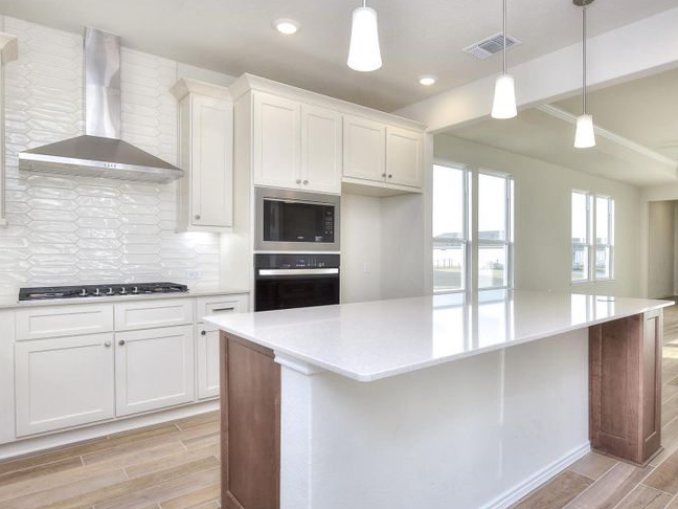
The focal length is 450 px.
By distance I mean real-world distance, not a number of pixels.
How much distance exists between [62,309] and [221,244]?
1282 mm

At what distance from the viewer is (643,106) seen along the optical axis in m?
4.60

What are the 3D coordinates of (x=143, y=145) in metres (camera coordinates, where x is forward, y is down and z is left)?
(3.56, -0.82, 1.45)

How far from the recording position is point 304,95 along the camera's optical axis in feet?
11.8

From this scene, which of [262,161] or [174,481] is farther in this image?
[262,161]

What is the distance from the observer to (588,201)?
25.7 ft

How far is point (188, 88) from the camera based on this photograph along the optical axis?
3.43 m

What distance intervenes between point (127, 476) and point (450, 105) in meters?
3.68

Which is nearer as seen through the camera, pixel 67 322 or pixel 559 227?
pixel 67 322

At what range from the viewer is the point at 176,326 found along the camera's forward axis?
3.18 meters

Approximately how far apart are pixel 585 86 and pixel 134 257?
3475mm

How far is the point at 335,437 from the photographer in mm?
1442

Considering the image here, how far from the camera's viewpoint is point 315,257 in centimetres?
367

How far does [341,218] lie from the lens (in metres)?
4.35

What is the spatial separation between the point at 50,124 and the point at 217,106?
1083 mm

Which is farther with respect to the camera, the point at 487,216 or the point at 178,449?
the point at 487,216

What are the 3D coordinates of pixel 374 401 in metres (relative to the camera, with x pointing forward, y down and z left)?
(1.56, 0.52, -0.13)

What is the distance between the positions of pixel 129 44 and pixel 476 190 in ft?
13.4

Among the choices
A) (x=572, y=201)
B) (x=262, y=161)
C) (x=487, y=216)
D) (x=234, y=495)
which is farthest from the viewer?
(x=572, y=201)

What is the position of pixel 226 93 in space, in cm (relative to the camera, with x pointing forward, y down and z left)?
(359, -123, 85)

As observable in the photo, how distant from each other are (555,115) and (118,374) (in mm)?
4733

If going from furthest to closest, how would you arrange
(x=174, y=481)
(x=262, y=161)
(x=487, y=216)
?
(x=487, y=216)
(x=262, y=161)
(x=174, y=481)

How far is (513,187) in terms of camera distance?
20.6ft
